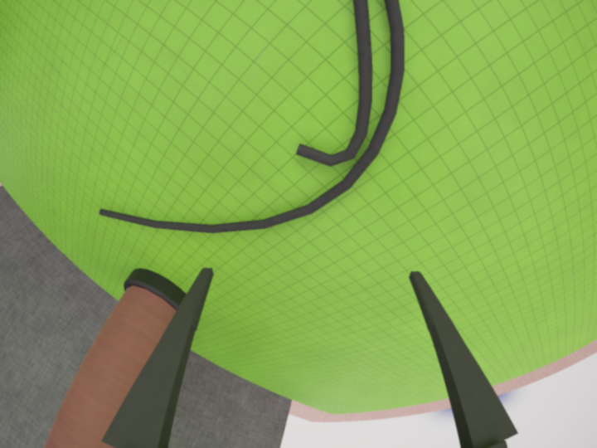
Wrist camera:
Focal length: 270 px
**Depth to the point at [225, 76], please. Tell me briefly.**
About 0.120 meters.

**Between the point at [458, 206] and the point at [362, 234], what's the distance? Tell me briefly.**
roughly 0.062 meters

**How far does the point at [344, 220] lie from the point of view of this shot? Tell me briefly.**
0.162 meters.

